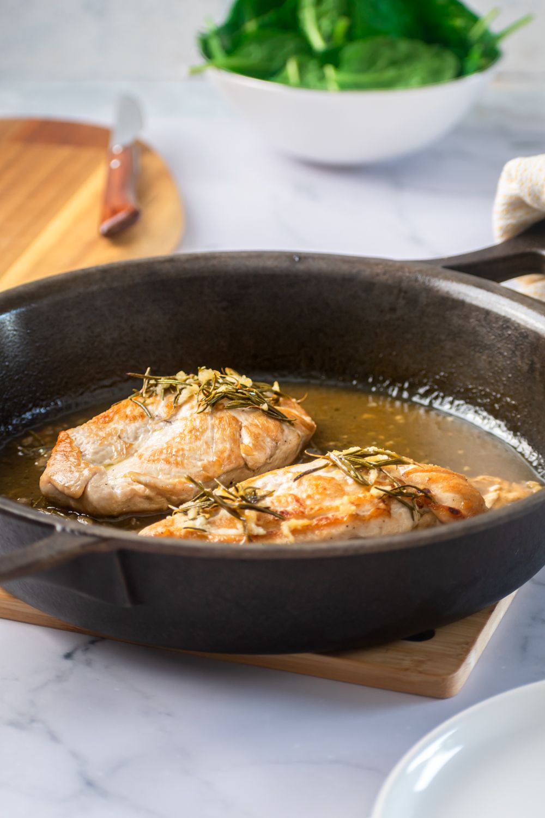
Operator: Which has more distance from the camera: the knife seen at <122, 169> or the golden browned chicken breast seen at <327, 501>?
Robot: the knife
Operator: Can you measure the knife seen at <122, 169> to the white bowl seen at <350, 117>?
Robot: around 16.5 cm
Operator: Of the spot at pixel <69, 473> and the white bowl seen at <350, 117>, which lies nearer to the camera?
Robot: the spot at pixel <69, 473>
Operator: the spot at pixel <471, 129> or the fresh spinach leaf seen at <394, 65> nearer to camera
Robot: the fresh spinach leaf seen at <394, 65>
Operator: How far into the scene is the spot at pixel <176, 454>, counting from the camera?
Robot: around 75.1 cm
Operator: please estimate depth for the spot at pixel <307, 129>
Robot: around 102.3 cm
